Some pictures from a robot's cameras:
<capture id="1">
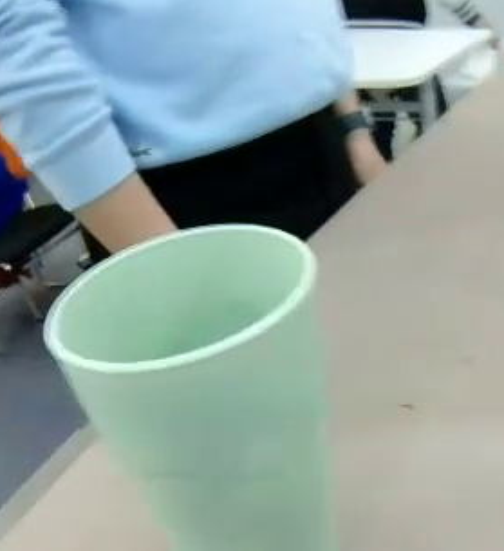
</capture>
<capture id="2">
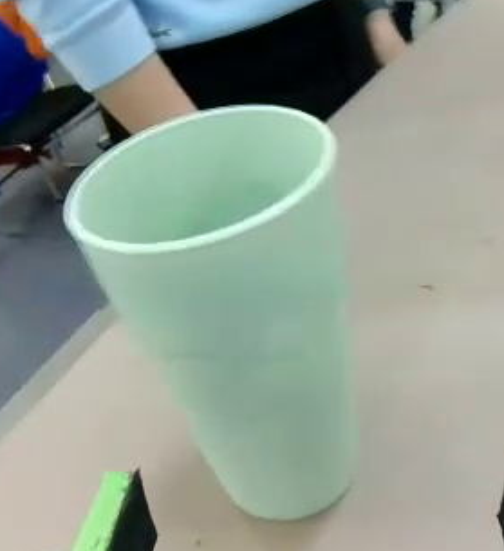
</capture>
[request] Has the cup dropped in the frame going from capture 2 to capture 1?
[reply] yes
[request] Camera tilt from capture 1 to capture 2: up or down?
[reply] down
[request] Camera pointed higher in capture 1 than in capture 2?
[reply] yes
